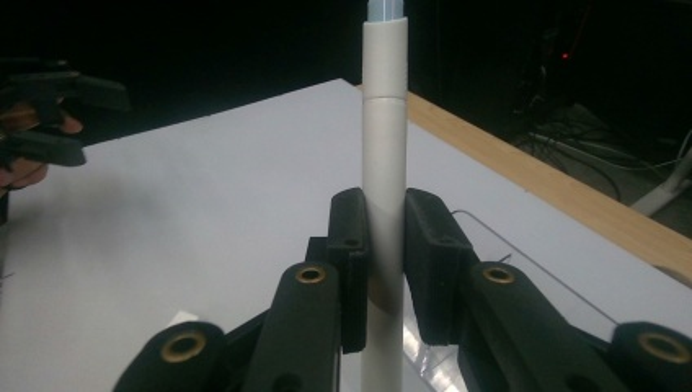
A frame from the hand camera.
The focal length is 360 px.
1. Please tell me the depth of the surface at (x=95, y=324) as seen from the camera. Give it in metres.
Close to 0.288 metres.
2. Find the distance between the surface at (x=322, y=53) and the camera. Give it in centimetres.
I'd estimate 98.8 centimetres.
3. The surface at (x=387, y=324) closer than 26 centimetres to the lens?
yes
